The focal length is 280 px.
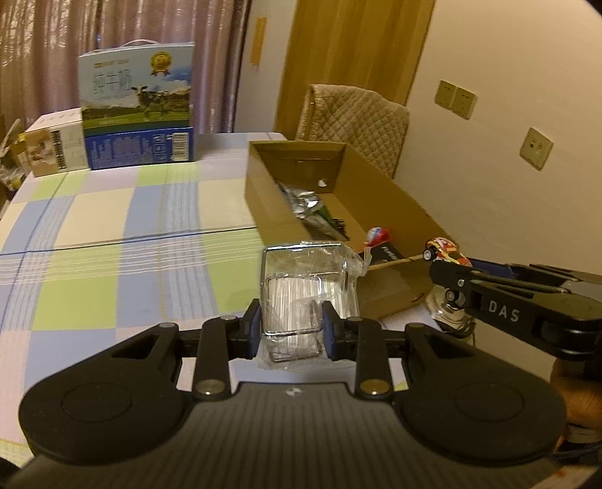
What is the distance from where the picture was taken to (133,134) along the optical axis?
21.51 inches

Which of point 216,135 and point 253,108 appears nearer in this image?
point 216,135

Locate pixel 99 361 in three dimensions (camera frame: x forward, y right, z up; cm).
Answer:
(5.7, -5.5, -3.4)

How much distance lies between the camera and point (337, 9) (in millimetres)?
641

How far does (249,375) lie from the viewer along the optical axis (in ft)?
0.974

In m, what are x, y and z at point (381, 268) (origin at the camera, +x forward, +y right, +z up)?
(0.282, 0.088, -0.032)

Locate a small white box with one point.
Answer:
(56, 147)

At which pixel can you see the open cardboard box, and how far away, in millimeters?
(390, 296), 338 millimeters

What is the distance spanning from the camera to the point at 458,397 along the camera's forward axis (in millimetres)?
49

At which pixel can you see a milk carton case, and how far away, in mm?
(137,90), 486 mm

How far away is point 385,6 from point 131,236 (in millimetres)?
989

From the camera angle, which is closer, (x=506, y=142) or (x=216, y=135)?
(x=506, y=142)

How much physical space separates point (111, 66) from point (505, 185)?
1032 millimetres

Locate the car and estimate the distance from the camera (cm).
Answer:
(445, 251), 19.1 cm

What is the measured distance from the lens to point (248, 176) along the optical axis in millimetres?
485

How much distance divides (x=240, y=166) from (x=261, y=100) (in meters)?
0.510

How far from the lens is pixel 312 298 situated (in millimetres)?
152

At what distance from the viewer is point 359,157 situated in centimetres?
52.4

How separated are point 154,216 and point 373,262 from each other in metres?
0.401

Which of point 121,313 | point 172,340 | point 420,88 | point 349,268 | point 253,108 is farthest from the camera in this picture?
point 253,108

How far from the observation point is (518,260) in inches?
23.39
